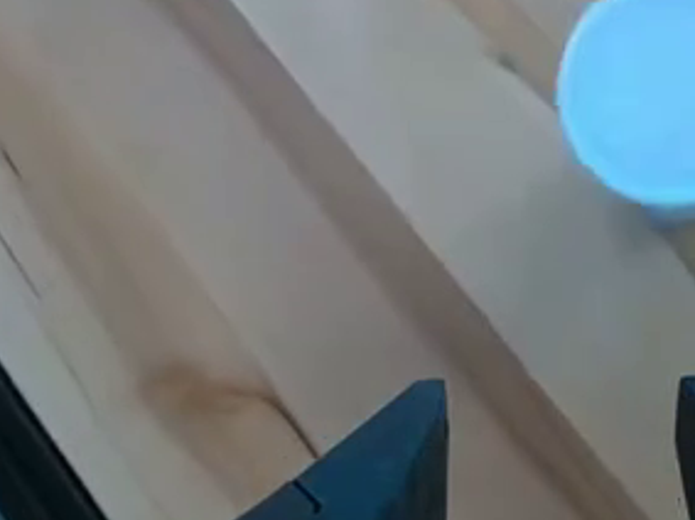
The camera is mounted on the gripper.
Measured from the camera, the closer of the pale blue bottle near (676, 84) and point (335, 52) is the pale blue bottle near (676, 84).
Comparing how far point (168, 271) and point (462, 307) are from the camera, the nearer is point (462, 307).
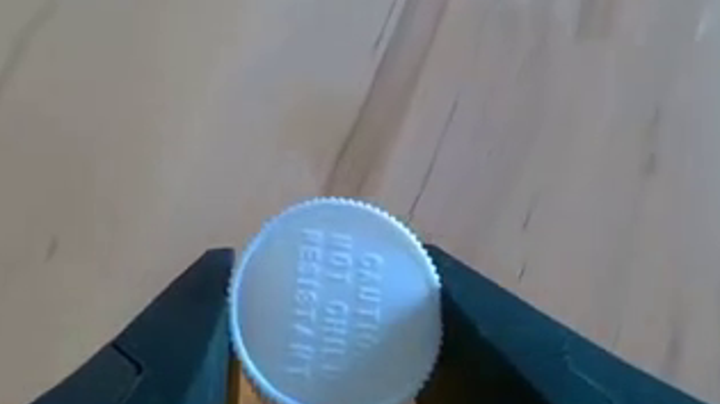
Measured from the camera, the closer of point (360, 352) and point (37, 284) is point (360, 352).
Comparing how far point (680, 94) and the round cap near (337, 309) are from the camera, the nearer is the round cap near (337, 309).
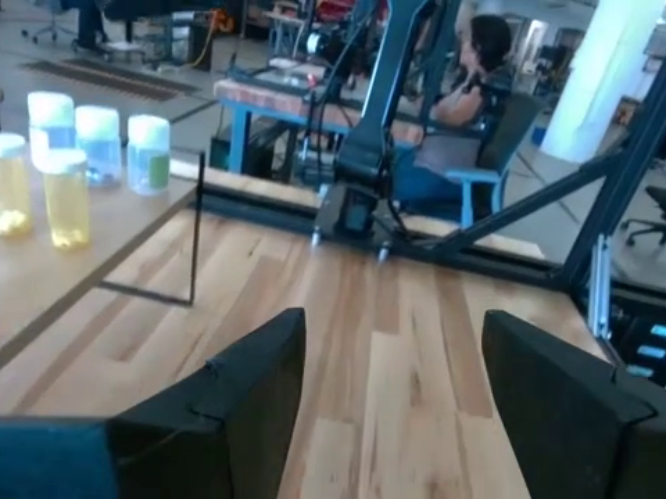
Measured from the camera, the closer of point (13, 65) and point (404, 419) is point (404, 419).
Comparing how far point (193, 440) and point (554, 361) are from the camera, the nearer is point (193, 440).
